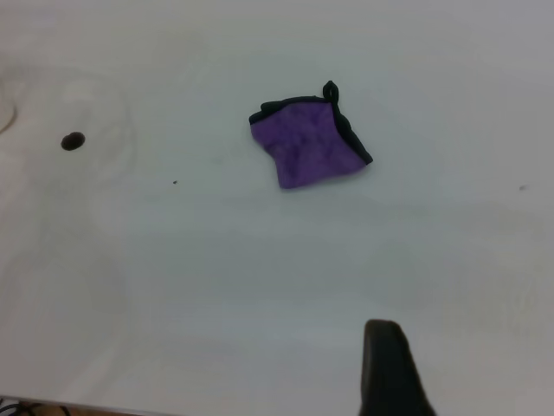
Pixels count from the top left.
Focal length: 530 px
- Which is nearer to the camera, would you say: the spot at (414, 181) or the spot at (194, 86)?
- the spot at (414, 181)
- Any idea how far the purple rag at (309, 147) is from the spot at (72, 139)?
- 286 mm
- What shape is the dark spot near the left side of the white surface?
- It is a small oval.
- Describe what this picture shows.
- A small purple cloth with black edging lies on a white surface that has a few dark spots, with a black gripper finger reaching in from the bottom.
- The purple rag at (309, 147) and the spot at (486, 302): which one is nearer to the camera?
- the spot at (486, 302)
